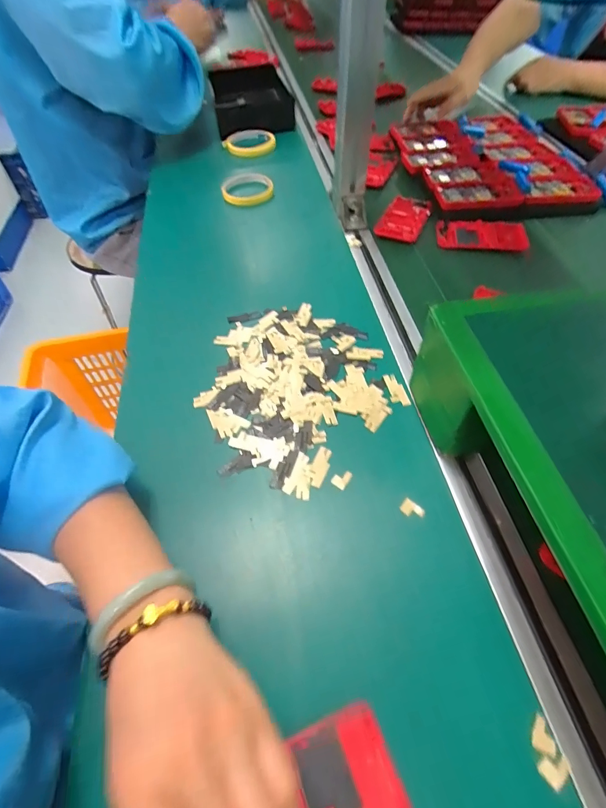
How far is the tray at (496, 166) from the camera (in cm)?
68.0
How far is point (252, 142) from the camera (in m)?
0.787
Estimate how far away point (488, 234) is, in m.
0.564
